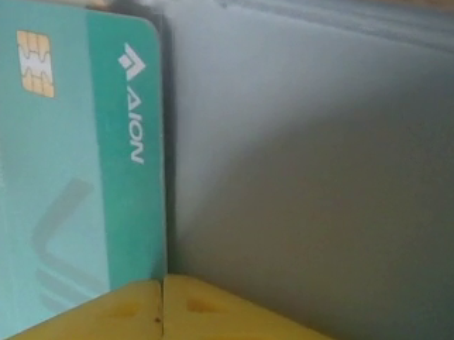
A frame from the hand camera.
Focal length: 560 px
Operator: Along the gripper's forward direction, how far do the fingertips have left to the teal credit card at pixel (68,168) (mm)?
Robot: 12 mm.
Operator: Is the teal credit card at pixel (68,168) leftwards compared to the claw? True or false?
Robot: True.
